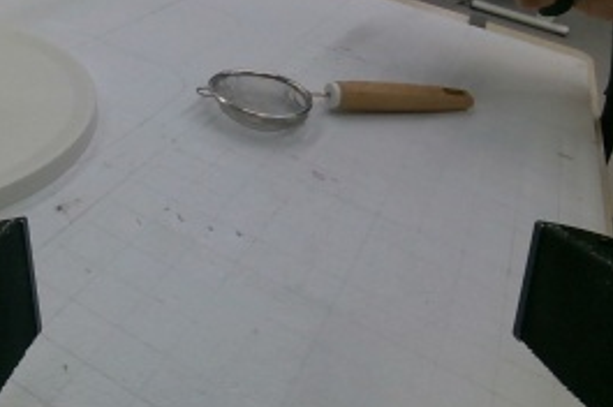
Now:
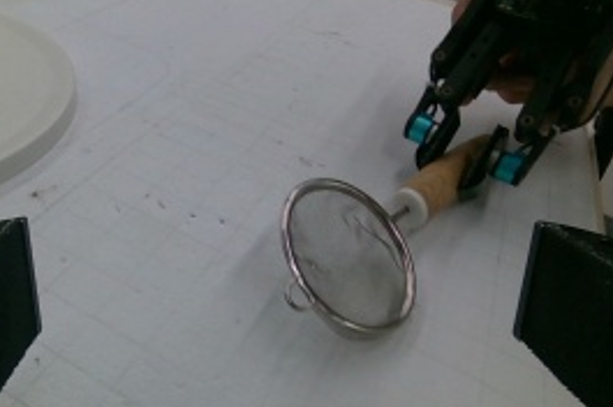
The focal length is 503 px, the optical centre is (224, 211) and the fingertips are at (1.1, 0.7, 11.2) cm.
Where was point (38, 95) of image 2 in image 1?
[61, 112]
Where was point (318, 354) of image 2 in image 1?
[332, 365]
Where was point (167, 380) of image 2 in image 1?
[189, 387]
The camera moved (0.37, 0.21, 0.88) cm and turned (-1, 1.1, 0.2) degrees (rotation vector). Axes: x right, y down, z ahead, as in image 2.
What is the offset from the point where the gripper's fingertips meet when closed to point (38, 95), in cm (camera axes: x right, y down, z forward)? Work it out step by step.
Match in image 1: (61, 112)
Lens distortion: small, but there's too little parallax to triangulate reliably
Depth ≈ 28.1 cm
Right of the camera = (x - centre x) * depth / focal length = (38 - 224) * 28.1 / 503 = -10.4 cm
Down from the camera = (y - centre y) * depth / focal length = (95 - 211) * 28.1 / 503 = -6.5 cm
From the fingertips = (right, down, depth) - fingertips = (-10.4, -6.5, 28.1) - (1.1, 0.7, 11.2) = (-11.5, -7.2, 16.9) cm
Between the fingers? no
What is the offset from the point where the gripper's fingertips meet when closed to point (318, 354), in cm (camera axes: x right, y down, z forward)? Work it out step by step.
Match in image 1: (332, 365)
Lens distortion: small
Corrected for the turn = (332, 365) rotated by (1, -1.1, -0.2) degrees = (322, 355)
Disparity in x = 322 - 318 = 4 px, too small to triangulate
Depth ≈ 19.2 cm
Right of the camera = (x - centre x) * depth / focal length = (318 - 224) * 19.2 / 503 = 3.6 cm
Down from the camera = (y - centre y) * depth / focal length = (354 - 211) * 19.2 / 503 = 5.5 cm
From the fingertips = (right, down, depth) - fingertips = (3.6, 5.5, 19.2) - (1.1, 0.7, 11.2) = (2.5, 4.8, 8.0) cm
Between the fingers? no
